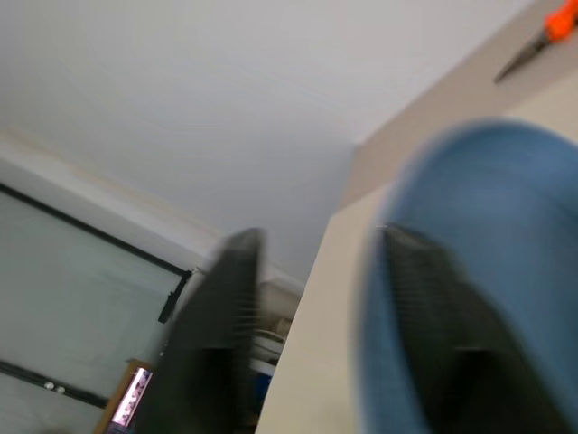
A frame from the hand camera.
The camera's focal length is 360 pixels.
> I'm trying to figure out how much farther back pixel (549, 139) is than pixel (207, 279). Any idea? [cm]
Roughly 8.4 cm.
> How far from the camera would you say pixel (537, 137) is? [cm]
I'd say 15.9 cm.
> Estimate how far pixel (463, 204) lies from the plate located at (506, 180) in the physical scene. [cm]
Around 3.0 cm.
> Quick one: depth of pixel (552, 193)? [cm]
Somewhere near 16.0 cm.
> Find the distance between pixel (196, 291) and the camera. [cm]
Roughly 7.4 cm from the viewpoint.
> How far back from the lens is the plate located at (506, 180)? [cm]
It's 15.7 cm away.
> Is pixel (463, 204) further back in the scene than pixel (414, 258)?
yes
